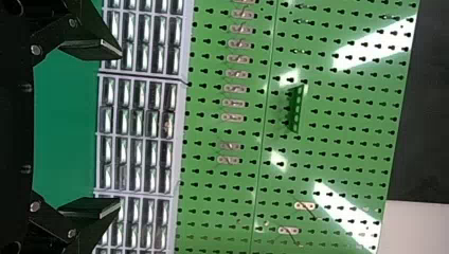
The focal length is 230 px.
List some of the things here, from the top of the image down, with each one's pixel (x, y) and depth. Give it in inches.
small beige component: [243, 14], 30.1 in
small beige component: [237, 29], 30.3 in
small beige component: [244, 44], 30.5 in
small beige component: [244, 59], 30.6 in
small beige component: [230, 73], 30.8 in
small beige component: [228, 88], 30.9 in
green terminal block: [294, 94], 30.8 in
small beige component: [229, 103], 31.1 in
green perforated board: [293, 108], 30.8 in
small beige component: [226, 116], 31.3 in
small beige component: [227, 146], 31.7 in
small beige component: [221, 159], 31.8 in
small beige component: [299, 205], 33.0 in
small beige component: [283, 230], 33.3 in

